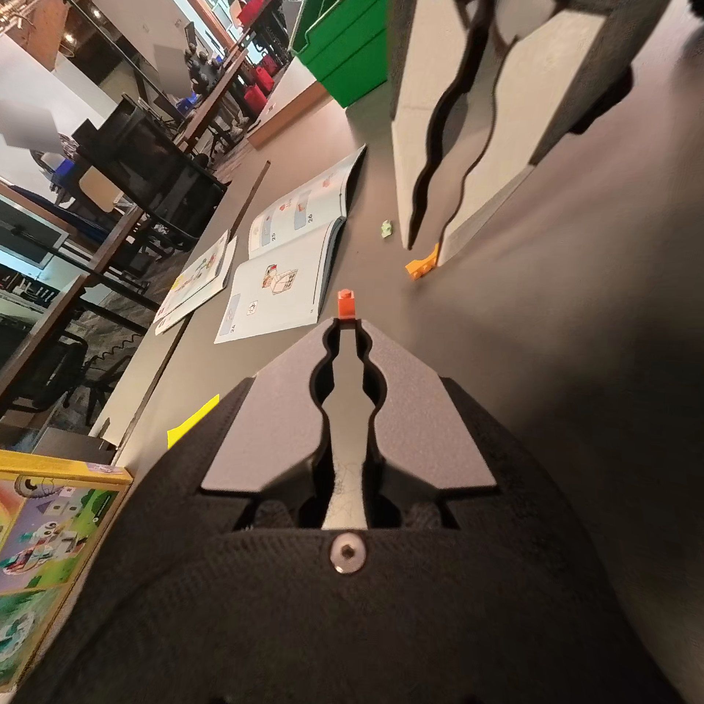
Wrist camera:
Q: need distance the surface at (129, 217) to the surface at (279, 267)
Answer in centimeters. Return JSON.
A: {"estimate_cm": 235.2}
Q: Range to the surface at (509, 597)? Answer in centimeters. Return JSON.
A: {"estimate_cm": 4.5}
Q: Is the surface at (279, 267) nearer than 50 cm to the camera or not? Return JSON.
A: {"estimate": true}
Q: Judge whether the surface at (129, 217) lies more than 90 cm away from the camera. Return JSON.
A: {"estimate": true}
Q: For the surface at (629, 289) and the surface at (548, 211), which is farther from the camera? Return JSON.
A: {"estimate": "surface at (548, 211)"}
